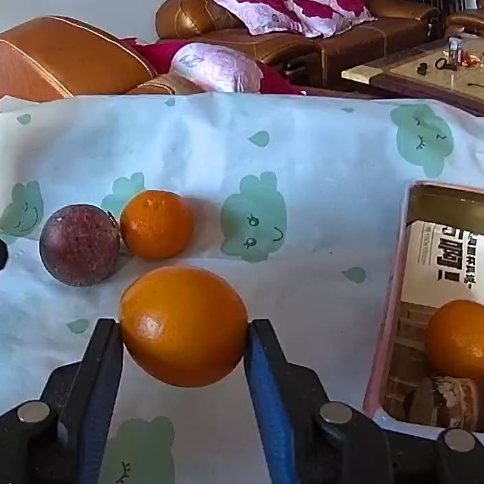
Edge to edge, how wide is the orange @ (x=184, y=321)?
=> Close to 3.5 centimeters.
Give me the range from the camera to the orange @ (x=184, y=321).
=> Somewhere near 11.1 centimeters.
